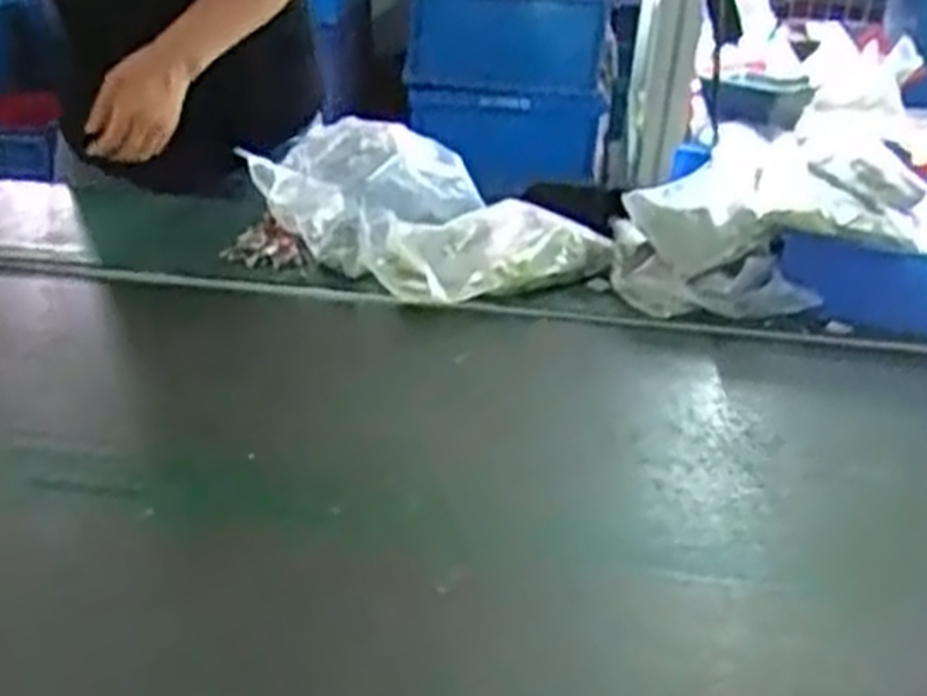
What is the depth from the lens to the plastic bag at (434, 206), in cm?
126.4
